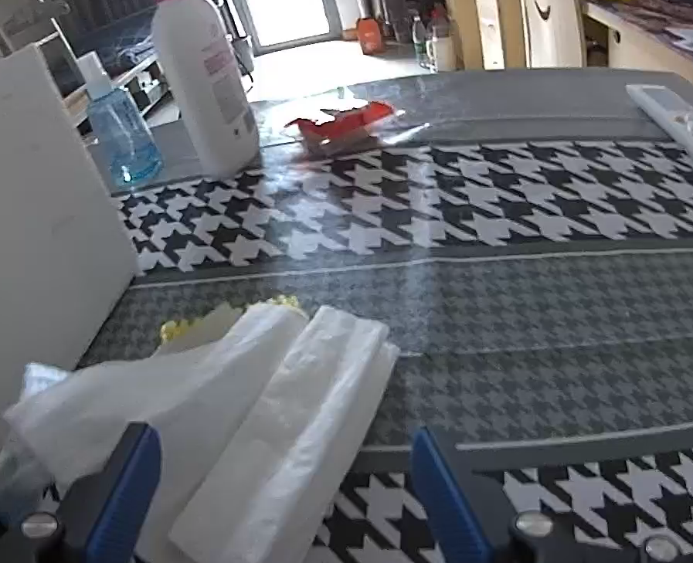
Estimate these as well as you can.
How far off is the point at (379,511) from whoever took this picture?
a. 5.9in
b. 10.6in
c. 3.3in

a.

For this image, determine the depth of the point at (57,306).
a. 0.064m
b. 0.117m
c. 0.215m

c.

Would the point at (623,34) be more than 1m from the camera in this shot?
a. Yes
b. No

b.

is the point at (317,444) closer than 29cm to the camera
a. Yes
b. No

a.

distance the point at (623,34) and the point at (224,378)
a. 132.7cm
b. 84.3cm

b.

